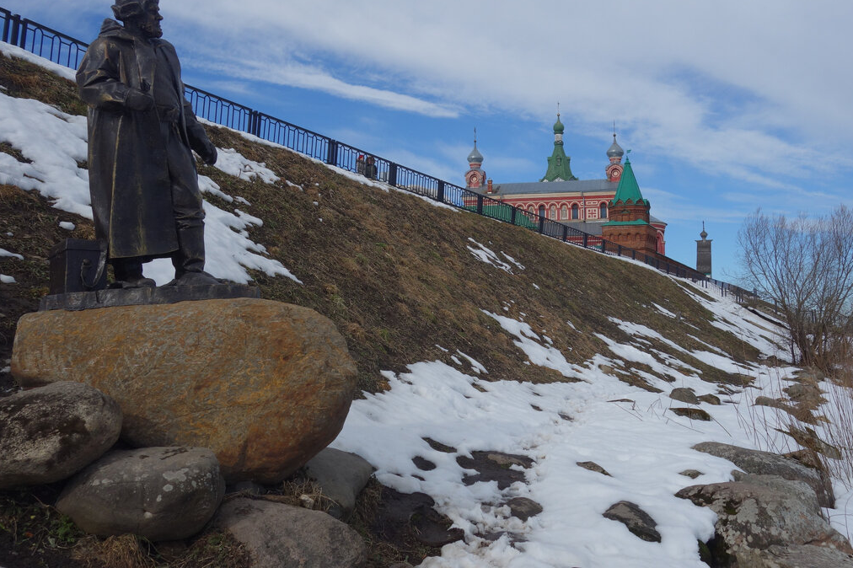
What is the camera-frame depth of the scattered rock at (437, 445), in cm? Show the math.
Edges: (421, 437), (457, 451)
Physical span parallel to the image plane ~ 37.9 cm
Span in the image = sqrt((457 - 421)**2 + (451 - 437)**2) = 39 px
Focal length ~ 650 px
Depth = focal length * physical span / span in the image = 650 * 37.9 / 39 = 631.7 cm
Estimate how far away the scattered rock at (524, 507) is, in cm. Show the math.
Edges: (507, 505), (541, 505)
Physical span parallel to the image plane ~ 28.2 cm
Span in the image = 541 - 507 = 34 px
Depth = focal length * physical span / span in the image = 650 * 28.2 / 34 = 539.1 cm
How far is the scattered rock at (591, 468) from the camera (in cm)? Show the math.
Edges: (576, 463), (610, 474)
Physical span parallel to the image plane ~ 36.5 cm
Span in the image = sqrt((610 - 576)**2 + (474 - 463)**2) = 36 px
Depth = focal length * physical span / span in the image = 650 * 36.5 / 36 = 659.0 cm
